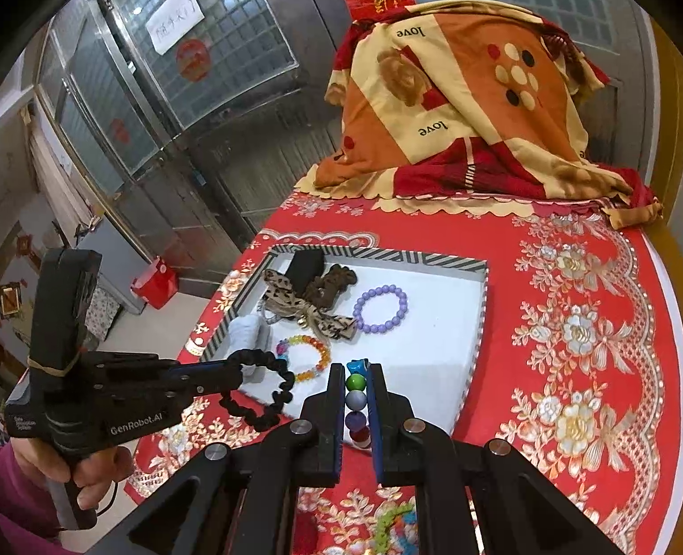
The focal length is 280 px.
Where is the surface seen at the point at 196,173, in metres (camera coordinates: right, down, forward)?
(-0.672, -0.498, 1.094)

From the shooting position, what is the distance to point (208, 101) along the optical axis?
77.6cm

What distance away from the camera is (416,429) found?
0.068m

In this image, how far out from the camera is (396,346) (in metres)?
0.290

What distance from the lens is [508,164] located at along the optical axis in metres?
0.397

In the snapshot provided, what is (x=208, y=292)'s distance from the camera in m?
1.946

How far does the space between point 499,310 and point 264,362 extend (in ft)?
0.835

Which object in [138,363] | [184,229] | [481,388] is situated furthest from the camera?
[184,229]

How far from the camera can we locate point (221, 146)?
94.0 centimetres

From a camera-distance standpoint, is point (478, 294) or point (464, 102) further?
point (464, 102)

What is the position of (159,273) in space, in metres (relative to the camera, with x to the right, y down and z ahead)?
(-1.626, -0.074, 2.080)

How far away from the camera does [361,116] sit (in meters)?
0.505

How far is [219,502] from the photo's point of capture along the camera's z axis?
43 mm

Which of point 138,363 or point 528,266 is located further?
point 528,266

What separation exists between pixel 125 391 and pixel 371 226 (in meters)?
0.409

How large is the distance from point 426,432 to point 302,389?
253mm

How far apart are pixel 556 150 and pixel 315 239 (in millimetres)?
485

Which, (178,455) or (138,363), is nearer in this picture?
(138,363)

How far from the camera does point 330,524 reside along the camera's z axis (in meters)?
0.183

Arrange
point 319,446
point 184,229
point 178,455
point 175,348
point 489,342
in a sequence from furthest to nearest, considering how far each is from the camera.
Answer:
point 175,348, point 184,229, point 178,455, point 489,342, point 319,446

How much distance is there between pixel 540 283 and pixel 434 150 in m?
0.323

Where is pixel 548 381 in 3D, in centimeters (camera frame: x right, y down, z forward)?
(20.6, 9.9, 20.3)

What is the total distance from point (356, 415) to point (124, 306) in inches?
128.81
